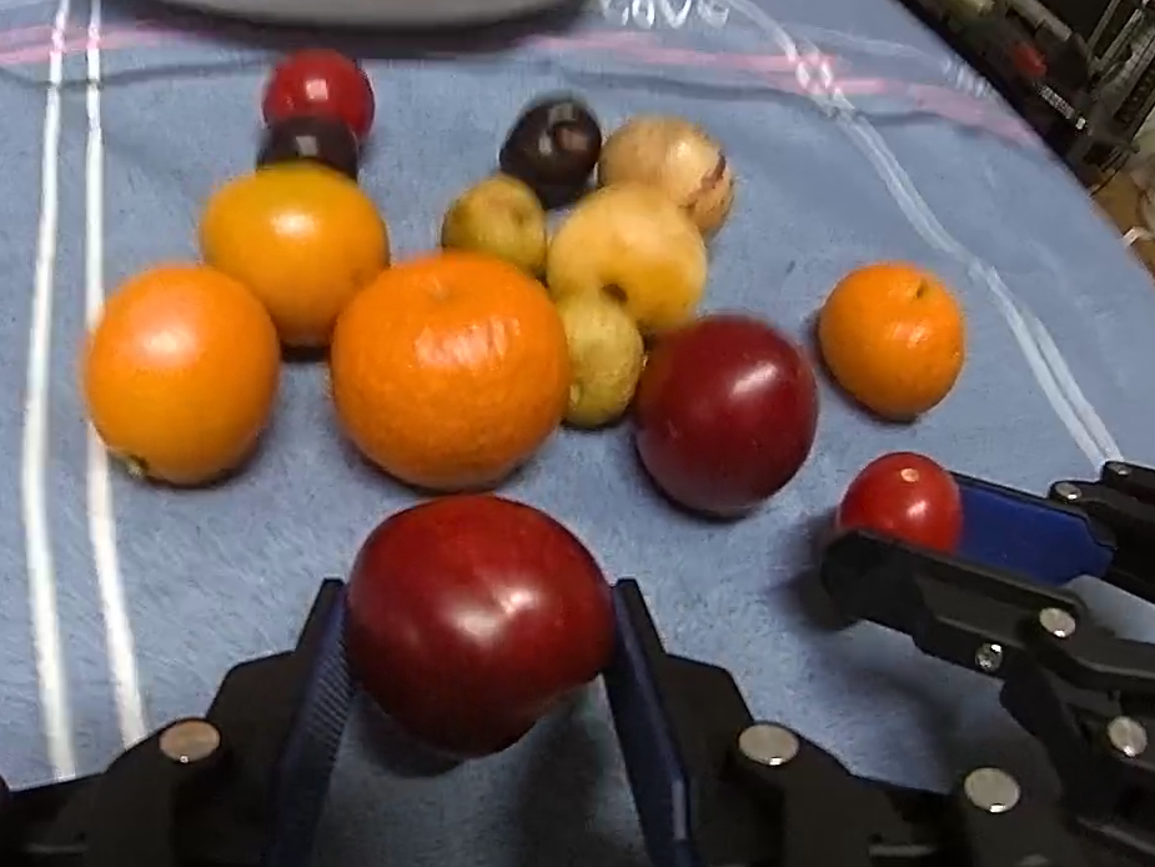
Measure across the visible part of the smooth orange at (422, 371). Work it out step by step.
Actual span ≈ 4.3 cm
Edges: (330, 371), (570, 371)
Span in pixels = 570 − 330 = 240 px
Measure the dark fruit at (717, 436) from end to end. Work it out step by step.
Actual span ≈ 4.1 cm
Edges: (693, 510), (757, 320)
Span in pixels = √((757 − 693)² + (510 − 320)²) = 200 px
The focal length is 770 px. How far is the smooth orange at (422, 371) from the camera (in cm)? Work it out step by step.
Distance = focal length × actual span ÷ span in pixels = 770 × 4.3 ÷ 240 = 13.8 cm
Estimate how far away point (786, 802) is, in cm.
6.6
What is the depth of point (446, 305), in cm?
13.3
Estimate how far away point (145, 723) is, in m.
0.111
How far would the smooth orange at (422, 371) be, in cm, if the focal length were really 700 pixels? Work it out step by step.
Distance = focal length × actual span ÷ span in pixels = 700 × 4.3 ÷ 240 = 12.5 cm
